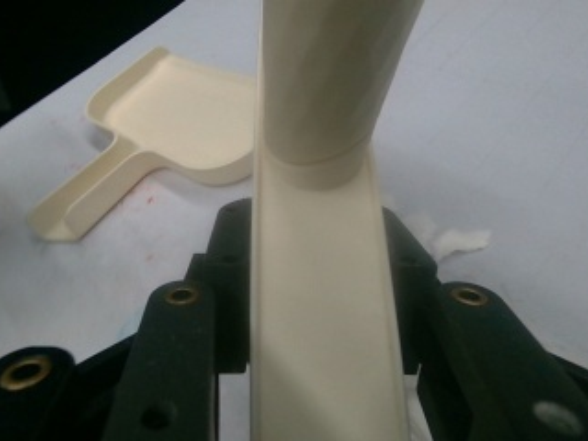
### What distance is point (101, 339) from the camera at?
197 mm.

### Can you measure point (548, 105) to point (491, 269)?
112 mm.

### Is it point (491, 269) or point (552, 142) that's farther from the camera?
Point (552, 142).

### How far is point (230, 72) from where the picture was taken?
317 mm.

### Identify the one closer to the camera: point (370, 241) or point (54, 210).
Point (370, 241).

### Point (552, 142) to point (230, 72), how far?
225 mm.

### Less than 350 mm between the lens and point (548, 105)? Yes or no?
Yes.

